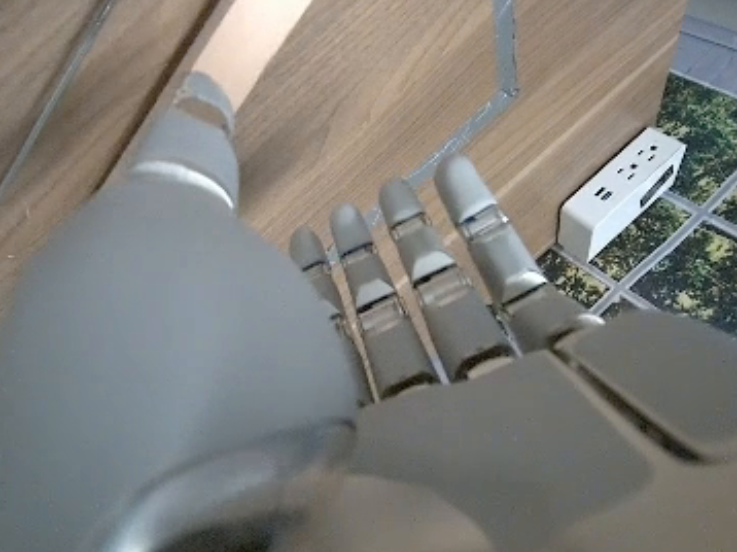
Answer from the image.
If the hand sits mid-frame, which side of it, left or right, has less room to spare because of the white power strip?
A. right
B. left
A.

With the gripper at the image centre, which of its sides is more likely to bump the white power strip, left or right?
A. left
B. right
B.

